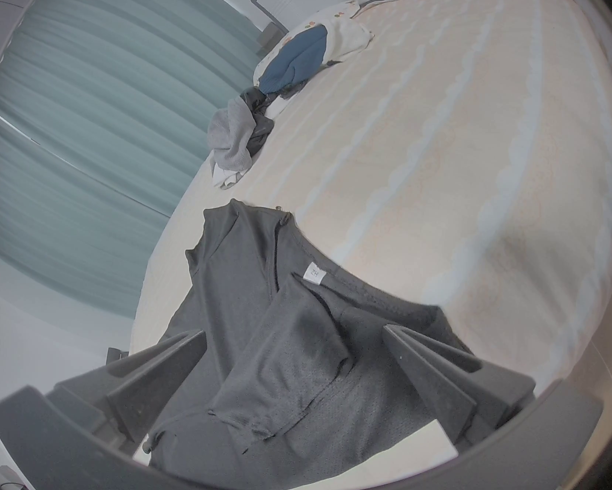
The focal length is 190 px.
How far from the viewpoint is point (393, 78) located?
0.628 ft

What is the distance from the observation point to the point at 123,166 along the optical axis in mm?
1046

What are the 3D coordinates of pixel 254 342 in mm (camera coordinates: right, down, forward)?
(-45, 89, 159)

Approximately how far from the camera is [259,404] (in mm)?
125

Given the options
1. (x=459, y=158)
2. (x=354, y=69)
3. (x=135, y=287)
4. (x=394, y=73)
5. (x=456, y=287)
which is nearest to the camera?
(x=456, y=287)

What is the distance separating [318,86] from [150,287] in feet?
3.56

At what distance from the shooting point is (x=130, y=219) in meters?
1.28

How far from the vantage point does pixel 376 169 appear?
6.44 inches

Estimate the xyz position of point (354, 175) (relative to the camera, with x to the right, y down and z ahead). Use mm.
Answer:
(48, -67, 179)

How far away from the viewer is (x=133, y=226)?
4.344 feet

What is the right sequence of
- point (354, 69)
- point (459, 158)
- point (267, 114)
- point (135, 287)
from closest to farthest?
point (459, 158) → point (354, 69) → point (267, 114) → point (135, 287)

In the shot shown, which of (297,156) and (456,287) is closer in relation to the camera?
(456,287)

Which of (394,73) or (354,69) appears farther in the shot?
(354,69)

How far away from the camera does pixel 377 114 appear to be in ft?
0.62

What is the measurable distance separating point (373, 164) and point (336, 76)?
11.49 inches

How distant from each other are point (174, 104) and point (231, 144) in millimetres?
1315

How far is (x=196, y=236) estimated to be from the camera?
0.46 meters

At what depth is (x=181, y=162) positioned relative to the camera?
125.9 centimetres

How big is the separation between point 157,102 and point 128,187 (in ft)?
2.37

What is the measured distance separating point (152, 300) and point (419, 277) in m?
0.90

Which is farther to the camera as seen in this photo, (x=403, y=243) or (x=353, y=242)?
(x=353, y=242)

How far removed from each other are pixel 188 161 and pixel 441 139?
5.466 feet

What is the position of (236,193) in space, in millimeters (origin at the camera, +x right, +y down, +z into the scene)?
(-142, -105, 372)
